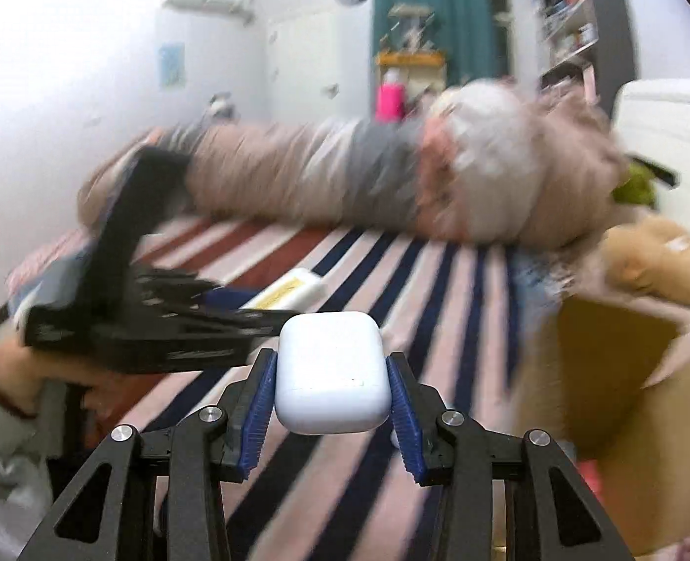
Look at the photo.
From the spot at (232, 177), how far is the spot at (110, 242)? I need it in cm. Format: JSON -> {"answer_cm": 62.7}
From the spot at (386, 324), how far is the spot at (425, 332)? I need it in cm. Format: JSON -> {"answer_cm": 5.4}
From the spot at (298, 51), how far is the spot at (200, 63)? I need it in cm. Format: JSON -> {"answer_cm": 114.2}
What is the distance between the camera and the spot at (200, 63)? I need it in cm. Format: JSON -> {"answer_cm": 207.9}
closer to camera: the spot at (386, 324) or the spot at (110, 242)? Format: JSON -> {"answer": "spot at (110, 242)"}
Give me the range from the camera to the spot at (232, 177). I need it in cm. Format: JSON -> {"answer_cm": 65.7}
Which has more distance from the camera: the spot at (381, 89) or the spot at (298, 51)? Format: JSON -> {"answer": "spot at (298, 51)"}
